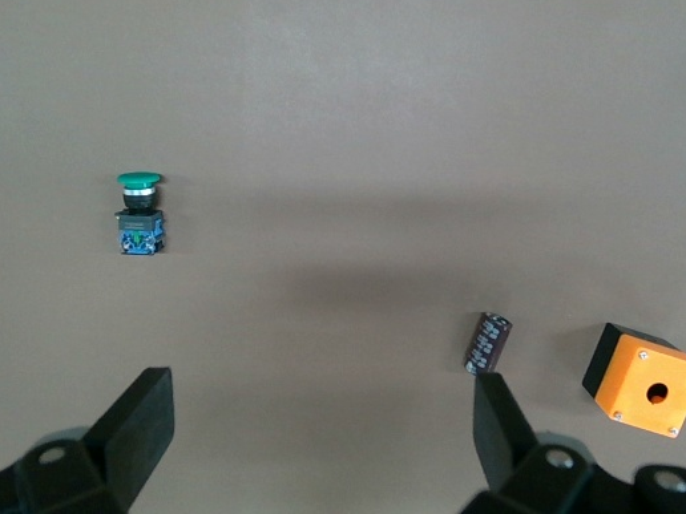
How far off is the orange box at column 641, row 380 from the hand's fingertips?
About 44.2 cm straight-line.
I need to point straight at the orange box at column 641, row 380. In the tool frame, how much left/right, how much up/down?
Move the gripper 28.0 cm to the right and 15.2 cm down.
